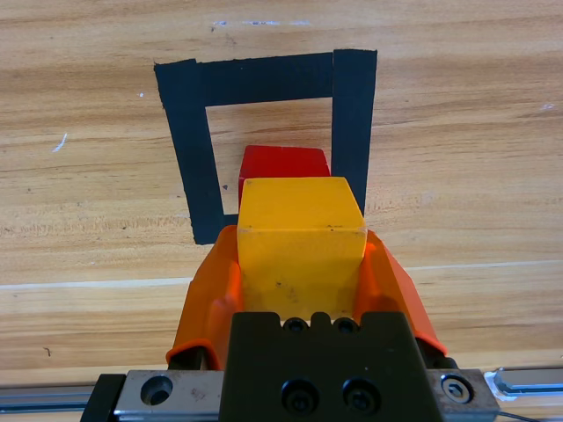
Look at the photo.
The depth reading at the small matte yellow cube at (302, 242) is 11 centimetres.
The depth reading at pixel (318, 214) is 11 centimetres.
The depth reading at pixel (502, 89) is 16 centimetres.
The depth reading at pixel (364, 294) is 11 centimetres.
